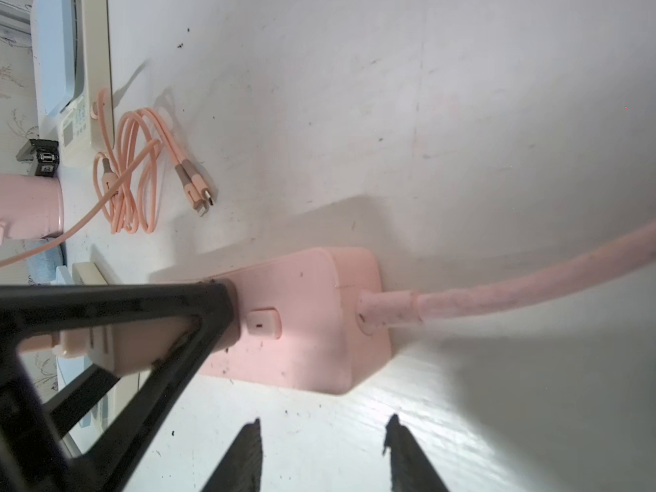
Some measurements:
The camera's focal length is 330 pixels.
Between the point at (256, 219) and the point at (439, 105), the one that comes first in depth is the point at (439, 105).
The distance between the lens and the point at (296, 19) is 0.143 metres.
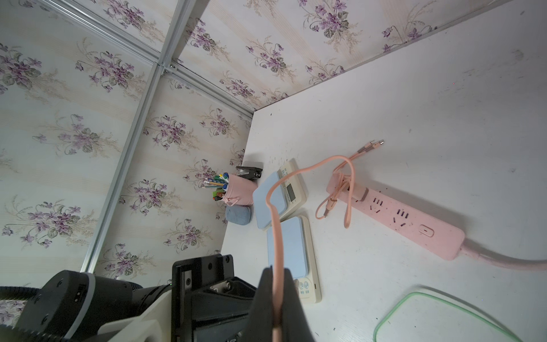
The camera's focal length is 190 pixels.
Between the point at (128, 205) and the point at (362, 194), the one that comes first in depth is the point at (362, 194).
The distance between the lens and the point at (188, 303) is 0.166 metres.
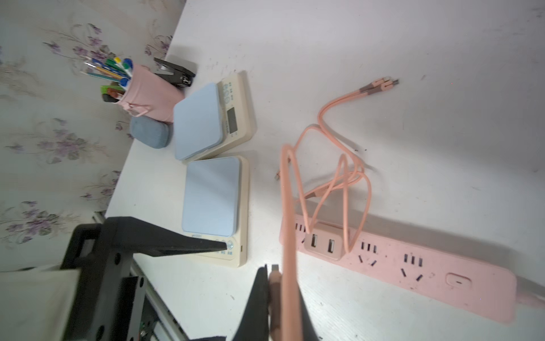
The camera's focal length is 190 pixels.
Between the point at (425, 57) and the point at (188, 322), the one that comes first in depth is the point at (425, 57).
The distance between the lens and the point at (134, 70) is 0.372 metres.
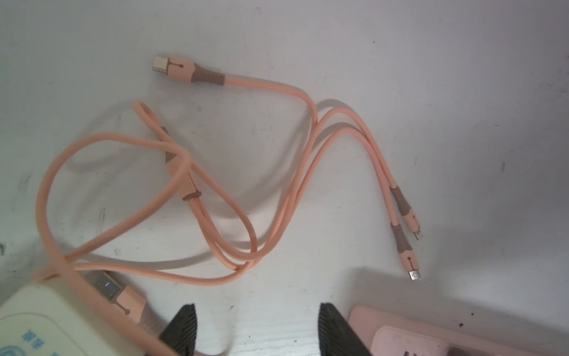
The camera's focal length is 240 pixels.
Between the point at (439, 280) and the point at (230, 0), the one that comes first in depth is the point at (230, 0).
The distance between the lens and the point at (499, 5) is 0.207 metres.
